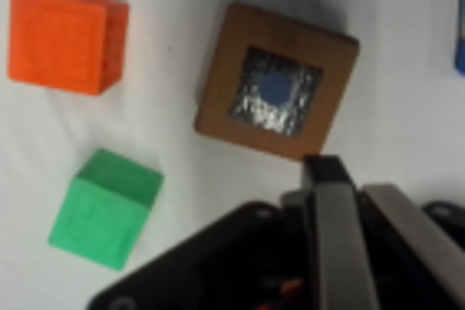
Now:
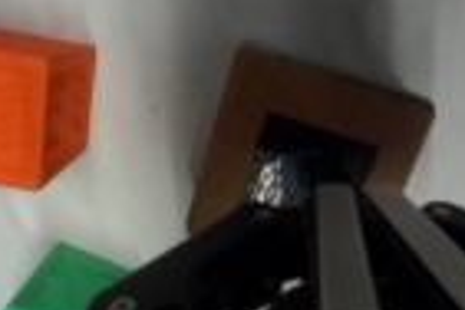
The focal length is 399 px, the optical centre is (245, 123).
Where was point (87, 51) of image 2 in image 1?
[124, 6]
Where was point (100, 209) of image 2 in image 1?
[130, 123]
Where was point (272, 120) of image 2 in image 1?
[252, 50]
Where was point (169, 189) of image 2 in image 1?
[180, 108]
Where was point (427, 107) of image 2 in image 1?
[355, 43]
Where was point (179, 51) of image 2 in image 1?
[188, 6]
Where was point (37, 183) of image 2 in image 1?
[97, 90]
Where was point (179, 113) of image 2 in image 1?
[188, 52]
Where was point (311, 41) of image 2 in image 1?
[281, 0]
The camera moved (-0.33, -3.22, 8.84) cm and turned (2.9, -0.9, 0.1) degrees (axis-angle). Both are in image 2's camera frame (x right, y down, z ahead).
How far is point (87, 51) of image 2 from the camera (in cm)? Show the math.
In image 1: (124, 6)
Lens distortion: small
Without the rotation = (124, 6) rotated by (-2.9, 0.9, -0.1) degrees = (132, 28)
Disparity in x = 132 - 87 = 45 px
Pixels from centre = 132 - 245 = -113 px
Depth = (focal length * move right - pixels from centre * move ahead) / disparity = (399 * (-0.33) - (-113) * 8.84) / 45 = (-131.67 - (-998.92)) / 45 = 867.25 / 45 = 19.3 cm
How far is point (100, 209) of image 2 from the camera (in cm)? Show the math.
In image 1: (130, 123)
Lens distortion: small
Without the rotation = (130, 123) rotated by (-2.9, 0.9, -0.1) degrees = (137, 143)
Disparity in y = 143 - 209 = -66 px
Pixels from centre = 143 - 123 = 20 px
Depth = (focal length * move down - pixels from centre * move ahead) / disparity = (399 * (-3.22) - 20 * 8.84) / (-66) = (-1284.78 - 176.8) / (-66) = -1461.58 / (-66) = 22.1 cm
